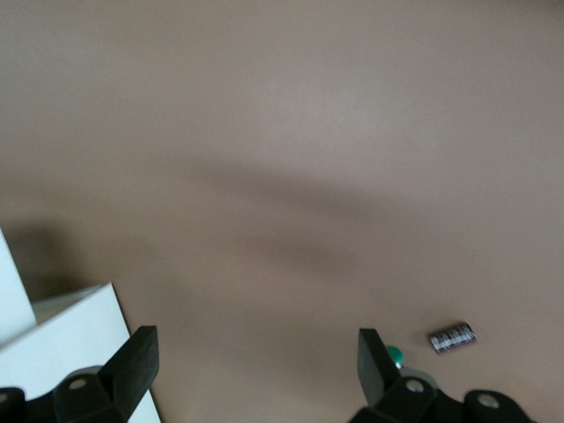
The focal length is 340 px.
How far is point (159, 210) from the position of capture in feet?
1.789

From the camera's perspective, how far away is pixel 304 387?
1.892 ft

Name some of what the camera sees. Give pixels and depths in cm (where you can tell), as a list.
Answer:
- green button (394, 355)
- small dark component (451, 337): 50.8 cm

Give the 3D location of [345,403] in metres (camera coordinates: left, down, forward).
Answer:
(-0.104, 0.323, 0.574)

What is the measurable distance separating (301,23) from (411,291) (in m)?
0.423

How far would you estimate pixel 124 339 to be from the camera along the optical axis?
1.879ft

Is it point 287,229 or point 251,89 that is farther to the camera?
point 287,229

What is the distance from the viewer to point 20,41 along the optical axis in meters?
0.519

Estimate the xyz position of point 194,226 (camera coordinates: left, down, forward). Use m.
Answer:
(0.143, 0.021, 0.543)

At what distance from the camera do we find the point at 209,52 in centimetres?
49.0

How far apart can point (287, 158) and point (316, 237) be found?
12.8 cm

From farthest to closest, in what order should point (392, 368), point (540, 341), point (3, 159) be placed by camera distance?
point (3, 159) > point (540, 341) > point (392, 368)

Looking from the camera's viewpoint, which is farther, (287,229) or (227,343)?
(227,343)

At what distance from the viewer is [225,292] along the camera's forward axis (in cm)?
55.9

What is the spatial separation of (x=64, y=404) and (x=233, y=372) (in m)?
0.531

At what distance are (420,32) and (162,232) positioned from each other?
1.572 feet

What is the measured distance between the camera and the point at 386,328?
0.540m

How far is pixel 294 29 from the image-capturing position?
472mm
